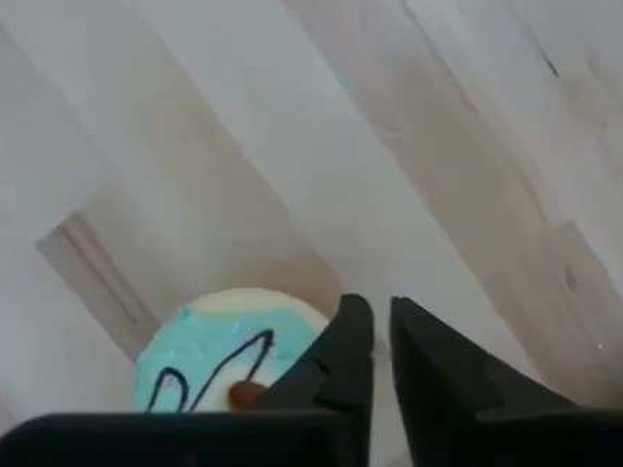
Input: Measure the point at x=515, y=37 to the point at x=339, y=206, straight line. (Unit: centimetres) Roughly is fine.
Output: Approx. 9 cm.
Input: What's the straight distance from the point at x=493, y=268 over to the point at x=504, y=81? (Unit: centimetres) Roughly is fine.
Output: Approx. 7 cm.
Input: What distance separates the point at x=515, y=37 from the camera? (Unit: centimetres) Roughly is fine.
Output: Approx. 16 cm.
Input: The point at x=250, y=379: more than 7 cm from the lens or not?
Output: Yes.
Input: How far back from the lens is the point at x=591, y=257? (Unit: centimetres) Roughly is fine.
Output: Approx. 17 cm.
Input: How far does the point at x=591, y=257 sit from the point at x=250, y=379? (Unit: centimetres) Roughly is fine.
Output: Approx. 14 cm.
